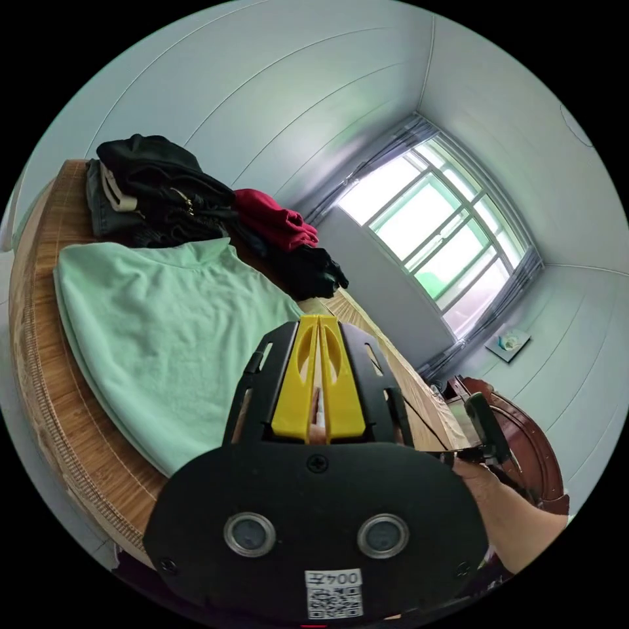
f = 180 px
> Of the spot at pixel (187, 310) and the spot at pixel (266, 179), which sits deeper in the scene?
spot at pixel (266, 179)
> What is the depth value of the spot at pixel (270, 217) in m?
0.54
> How far is the spot at pixel (464, 215) from where the picture was taken in m?
2.00
> Guess how far the spot at pixel (462, 371) is from the lens. Measure in m.
2.13
> What's the camera's distance to the spot at pixel (252, 372) in m?
0.08
> Report the depth value at the spot at pixel (297, 155). Measure in m.
1.55
